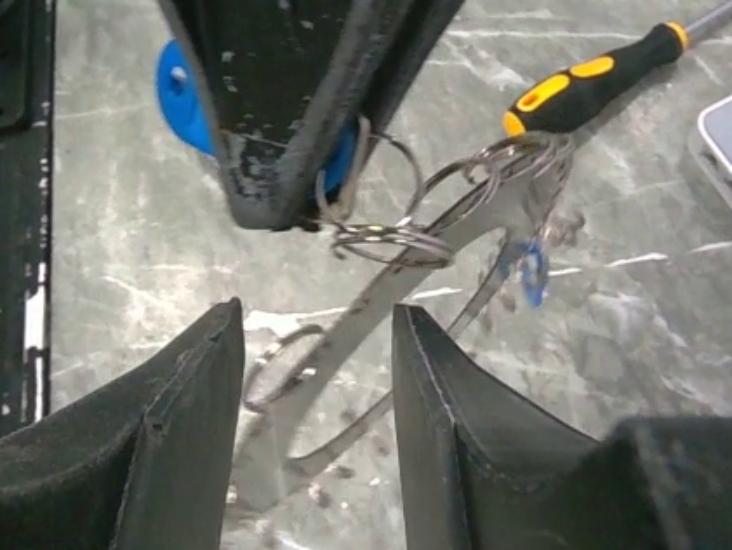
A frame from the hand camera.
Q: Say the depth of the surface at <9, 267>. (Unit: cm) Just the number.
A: 41.5
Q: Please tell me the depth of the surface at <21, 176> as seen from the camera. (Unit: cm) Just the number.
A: 43.1
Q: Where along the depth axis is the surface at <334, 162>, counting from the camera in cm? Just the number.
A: 12.9
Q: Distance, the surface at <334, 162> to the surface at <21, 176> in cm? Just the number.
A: 36.2
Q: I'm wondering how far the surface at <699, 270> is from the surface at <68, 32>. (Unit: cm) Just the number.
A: 38.7
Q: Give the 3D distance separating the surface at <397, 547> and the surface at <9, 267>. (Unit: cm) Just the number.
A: 25.6
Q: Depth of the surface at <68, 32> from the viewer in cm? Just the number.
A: 45.7
